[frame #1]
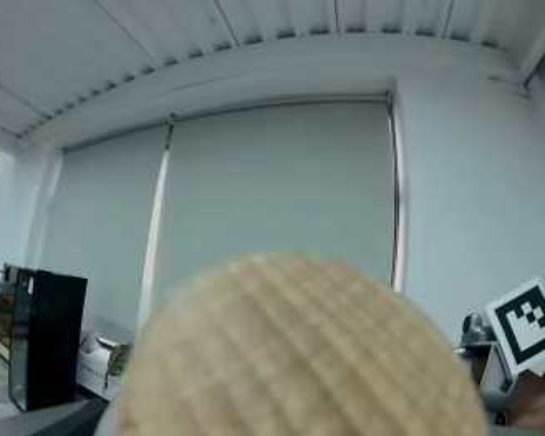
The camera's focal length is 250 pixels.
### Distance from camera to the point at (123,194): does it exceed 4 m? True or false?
false

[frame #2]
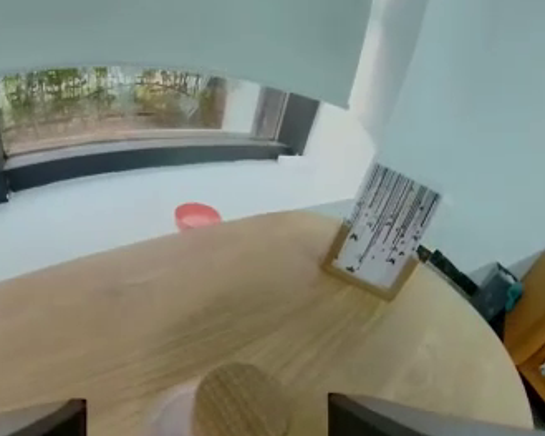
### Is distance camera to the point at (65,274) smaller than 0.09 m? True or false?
false

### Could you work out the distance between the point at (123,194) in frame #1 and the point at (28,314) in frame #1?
1.37 m

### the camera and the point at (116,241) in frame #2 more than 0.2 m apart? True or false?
true

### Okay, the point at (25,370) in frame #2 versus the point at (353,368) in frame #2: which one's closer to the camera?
the point at (25,370) in frame #2

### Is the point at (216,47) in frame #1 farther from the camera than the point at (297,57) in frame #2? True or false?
true

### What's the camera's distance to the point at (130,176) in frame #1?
2.15 m

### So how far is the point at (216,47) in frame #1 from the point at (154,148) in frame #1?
1.01 m

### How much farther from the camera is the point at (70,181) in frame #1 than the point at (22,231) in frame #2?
2.13 m

